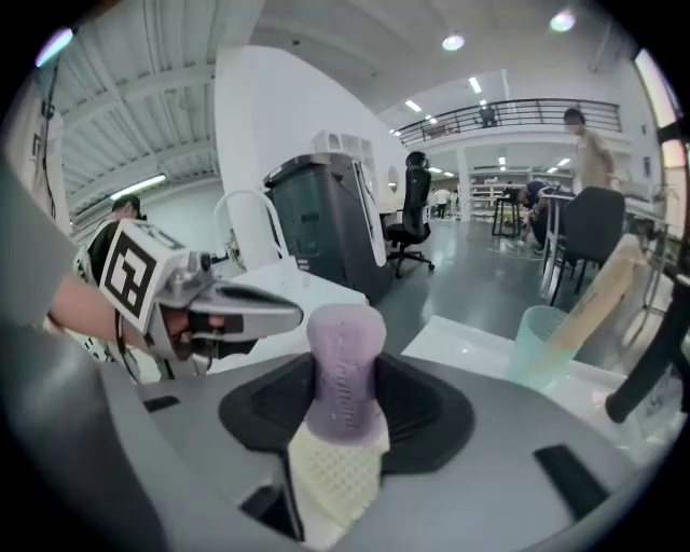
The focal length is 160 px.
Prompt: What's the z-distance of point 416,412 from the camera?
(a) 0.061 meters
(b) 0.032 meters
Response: a

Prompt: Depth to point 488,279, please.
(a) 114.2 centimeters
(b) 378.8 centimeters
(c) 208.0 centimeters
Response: a

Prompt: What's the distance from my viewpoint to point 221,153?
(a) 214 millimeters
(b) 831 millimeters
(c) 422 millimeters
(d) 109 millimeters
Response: b

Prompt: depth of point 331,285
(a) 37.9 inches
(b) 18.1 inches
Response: b

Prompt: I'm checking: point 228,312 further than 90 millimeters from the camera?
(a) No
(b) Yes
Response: b

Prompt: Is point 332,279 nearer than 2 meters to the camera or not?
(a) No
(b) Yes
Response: b

